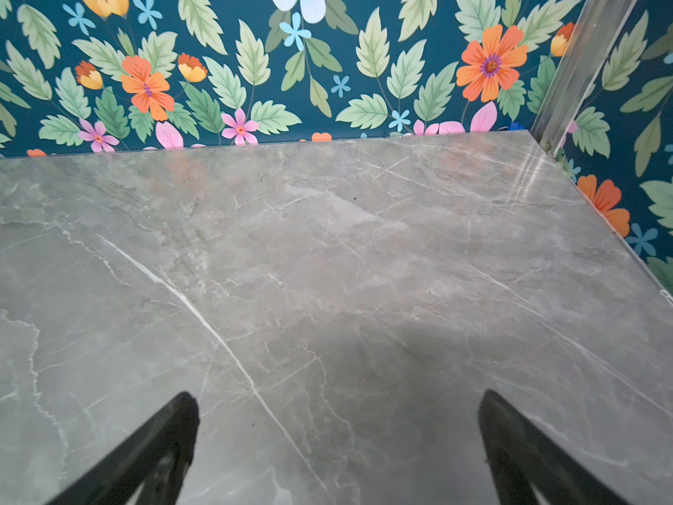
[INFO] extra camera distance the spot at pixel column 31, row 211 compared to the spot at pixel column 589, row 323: 12.8cm
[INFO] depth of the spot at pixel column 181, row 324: 24.5cm
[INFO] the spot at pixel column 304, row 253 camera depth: 29.0cm
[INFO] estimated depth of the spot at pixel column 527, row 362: 21.3cm
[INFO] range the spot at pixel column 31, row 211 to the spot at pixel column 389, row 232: 45.7cm
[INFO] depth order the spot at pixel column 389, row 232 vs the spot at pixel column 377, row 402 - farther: The spot at pixel column 389, row 232
